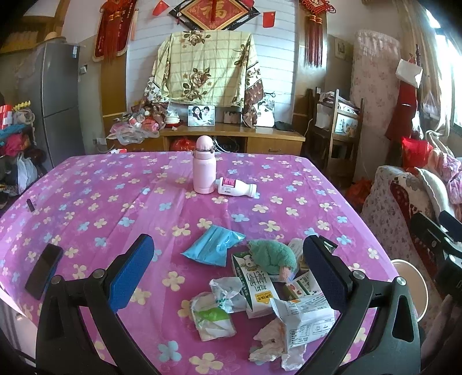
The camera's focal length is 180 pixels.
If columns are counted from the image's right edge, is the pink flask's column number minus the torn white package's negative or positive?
Positive.

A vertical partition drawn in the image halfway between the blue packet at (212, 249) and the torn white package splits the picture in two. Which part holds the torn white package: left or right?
Right.

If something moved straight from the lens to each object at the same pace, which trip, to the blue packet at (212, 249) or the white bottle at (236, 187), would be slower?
The white bottle.

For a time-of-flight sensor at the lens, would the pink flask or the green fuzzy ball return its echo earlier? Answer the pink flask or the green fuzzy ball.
The green fuzzy ball.

